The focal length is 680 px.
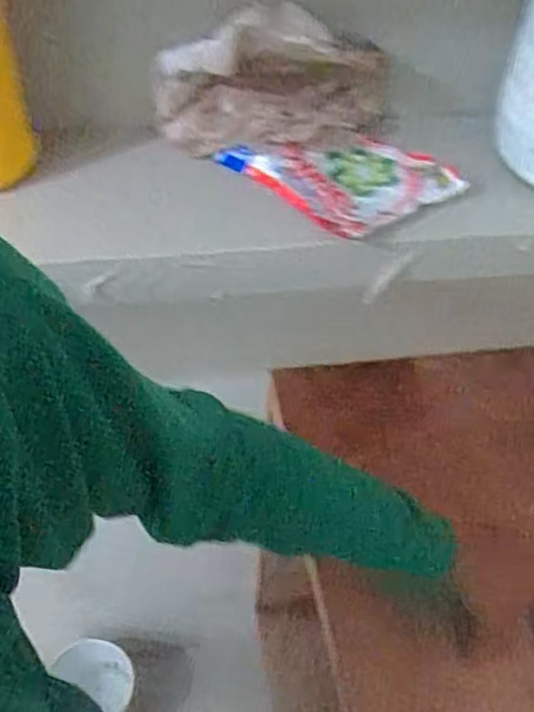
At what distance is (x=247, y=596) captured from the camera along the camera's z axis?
1.350 meters

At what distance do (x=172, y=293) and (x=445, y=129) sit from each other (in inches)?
11.98

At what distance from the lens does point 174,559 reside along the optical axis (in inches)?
54.52

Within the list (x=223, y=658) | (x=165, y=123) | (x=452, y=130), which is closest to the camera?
(x=165, y=123)

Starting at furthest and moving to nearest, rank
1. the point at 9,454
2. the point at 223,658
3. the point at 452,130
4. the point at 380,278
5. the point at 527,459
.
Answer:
the point at 223,658 → the point at 527,459 → the point at 452,130 → the point at 380,278 → the point at 9,454

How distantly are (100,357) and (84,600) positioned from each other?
1250 millimetres

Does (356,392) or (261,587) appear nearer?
(356,392)

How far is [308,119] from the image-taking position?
553 millimetres

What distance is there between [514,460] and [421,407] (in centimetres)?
12.2

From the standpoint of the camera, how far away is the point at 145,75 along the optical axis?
550 millimetres

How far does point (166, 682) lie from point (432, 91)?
1178 millimetres

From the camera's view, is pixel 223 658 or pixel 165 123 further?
pixel 223 658

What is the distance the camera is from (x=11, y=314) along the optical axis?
0.259 m

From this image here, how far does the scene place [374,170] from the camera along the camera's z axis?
55.5 cm

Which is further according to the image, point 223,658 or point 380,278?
point 223,658

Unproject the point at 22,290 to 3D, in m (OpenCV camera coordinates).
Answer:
(-0.090, -0.023, 0.254)

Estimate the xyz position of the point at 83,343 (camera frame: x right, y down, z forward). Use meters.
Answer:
(-0.073, -0.004, 0.272)

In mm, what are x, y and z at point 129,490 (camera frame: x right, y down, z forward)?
(-67, 66, 325)

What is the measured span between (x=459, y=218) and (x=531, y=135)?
75mm

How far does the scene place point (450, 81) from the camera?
0.597 m

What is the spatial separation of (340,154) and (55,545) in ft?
1.234

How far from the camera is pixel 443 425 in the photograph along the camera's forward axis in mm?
789

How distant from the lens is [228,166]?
0.548 metres
